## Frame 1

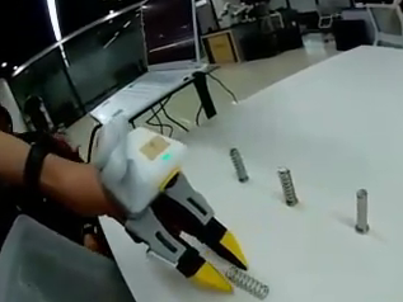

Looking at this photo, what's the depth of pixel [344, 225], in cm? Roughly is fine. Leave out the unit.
27
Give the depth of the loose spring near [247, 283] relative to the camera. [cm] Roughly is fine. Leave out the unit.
26
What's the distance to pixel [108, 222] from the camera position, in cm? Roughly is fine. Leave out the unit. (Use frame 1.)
49
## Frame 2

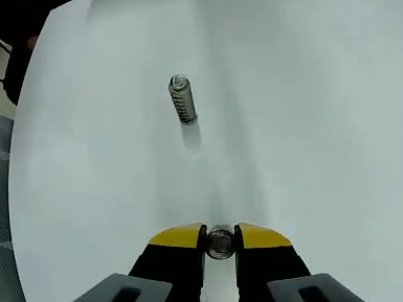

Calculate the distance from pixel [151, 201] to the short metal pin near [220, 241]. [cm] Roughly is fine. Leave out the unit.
9
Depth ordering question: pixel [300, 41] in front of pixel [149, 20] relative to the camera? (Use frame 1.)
No
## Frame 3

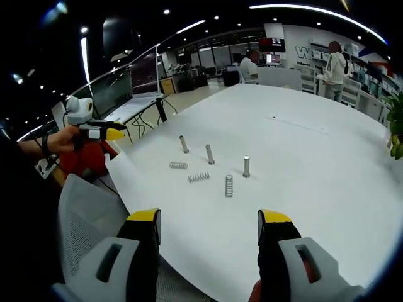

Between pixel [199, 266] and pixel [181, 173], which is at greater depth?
pixel [181, 173]
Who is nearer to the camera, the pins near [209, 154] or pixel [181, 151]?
pins near [209, 154]
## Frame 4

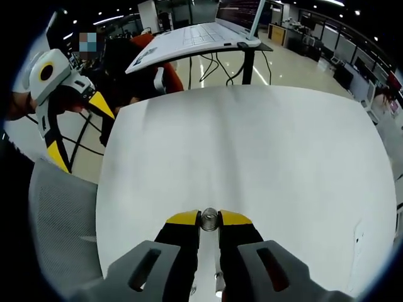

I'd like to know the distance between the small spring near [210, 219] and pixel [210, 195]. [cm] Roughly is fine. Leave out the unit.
10
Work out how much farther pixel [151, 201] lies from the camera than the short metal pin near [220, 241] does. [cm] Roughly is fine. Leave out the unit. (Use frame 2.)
7
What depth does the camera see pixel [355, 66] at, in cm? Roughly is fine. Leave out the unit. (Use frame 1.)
76
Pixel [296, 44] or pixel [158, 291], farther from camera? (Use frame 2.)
pixel [296, 44]
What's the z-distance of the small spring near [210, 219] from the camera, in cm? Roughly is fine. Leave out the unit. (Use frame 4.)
10
